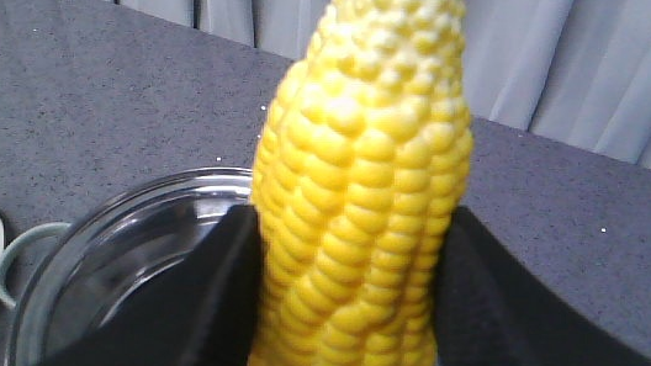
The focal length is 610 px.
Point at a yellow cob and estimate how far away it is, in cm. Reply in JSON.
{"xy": [360, 169], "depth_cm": 9.8}
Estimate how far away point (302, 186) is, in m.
0.102
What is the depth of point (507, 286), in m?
0.087
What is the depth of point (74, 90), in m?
0.699
